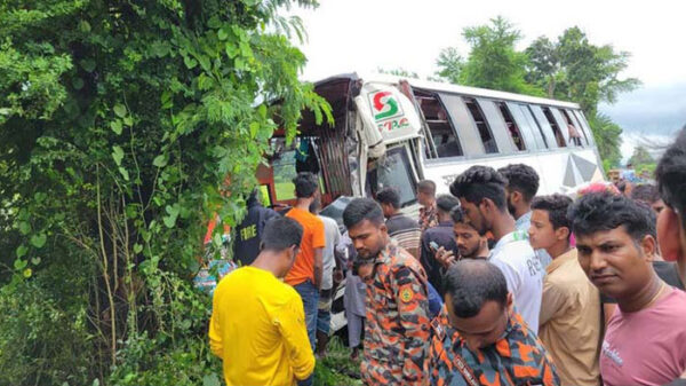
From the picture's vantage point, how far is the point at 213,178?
328cm

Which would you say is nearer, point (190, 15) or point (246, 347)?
point (246, 347)

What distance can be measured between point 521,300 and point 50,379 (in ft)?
9.93

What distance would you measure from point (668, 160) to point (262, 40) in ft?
9.14

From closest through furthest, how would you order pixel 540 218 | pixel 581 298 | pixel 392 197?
pixel 581 298 < pixel 540 218 < pixel 392 197

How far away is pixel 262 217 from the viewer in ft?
15.8

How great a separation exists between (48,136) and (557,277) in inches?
119

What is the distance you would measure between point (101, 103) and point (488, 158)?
7679 millimetres

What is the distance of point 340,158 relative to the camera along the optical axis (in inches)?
294

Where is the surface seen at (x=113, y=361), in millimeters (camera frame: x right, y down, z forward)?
(-1492, 1094, 3055)

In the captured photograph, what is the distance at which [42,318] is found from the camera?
9.88 feet

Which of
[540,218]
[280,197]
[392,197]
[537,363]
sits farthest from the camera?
[280,197]

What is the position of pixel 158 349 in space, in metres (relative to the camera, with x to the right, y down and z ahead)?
(-1.25, 1.06, 3.17)

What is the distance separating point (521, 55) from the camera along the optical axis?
26.7 m

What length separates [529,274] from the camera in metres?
2.36

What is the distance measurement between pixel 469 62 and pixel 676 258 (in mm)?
28345

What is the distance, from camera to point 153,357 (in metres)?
3.10

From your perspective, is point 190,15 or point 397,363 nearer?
point 397,363

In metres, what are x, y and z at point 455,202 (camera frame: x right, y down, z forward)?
(1.18, 0.10, 4.93)

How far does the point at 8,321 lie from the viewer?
300 cm

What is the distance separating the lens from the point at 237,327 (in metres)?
2.56

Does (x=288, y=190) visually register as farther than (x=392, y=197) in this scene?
Yes

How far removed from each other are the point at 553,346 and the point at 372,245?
1131 millimetres
